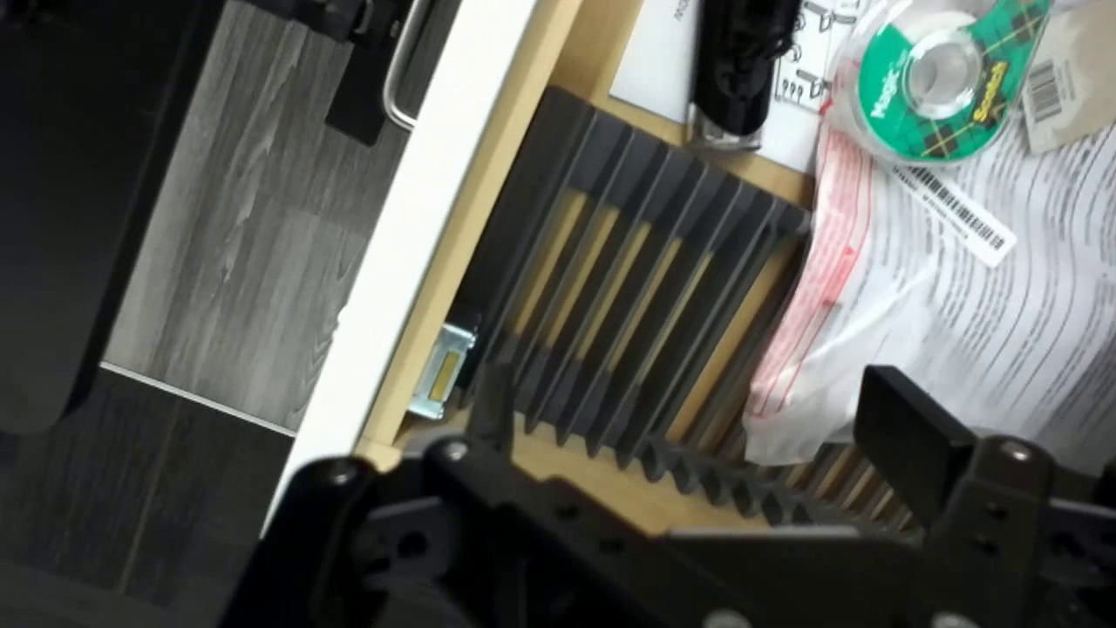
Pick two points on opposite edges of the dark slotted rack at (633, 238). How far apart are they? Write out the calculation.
True span ≈ 14.8 cm
Edge pixels: (651, 479), (776, 197)
Span in the image = sqrt((776 - 651)^2 + (479 - 197)^2) = 308 px
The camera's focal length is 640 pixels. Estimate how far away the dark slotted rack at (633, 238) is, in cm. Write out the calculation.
Depth = focal length * true span / span in the image = 640 * 14.8 / 308 = 30.8 cm
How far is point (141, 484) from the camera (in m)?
1.142
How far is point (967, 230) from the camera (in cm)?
29.1
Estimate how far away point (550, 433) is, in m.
0.316
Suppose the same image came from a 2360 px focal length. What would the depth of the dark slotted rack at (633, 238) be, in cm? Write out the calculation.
Depth = focal length * true span / span in the image = 2360 * 14.8 / 308 = 113.4 cm
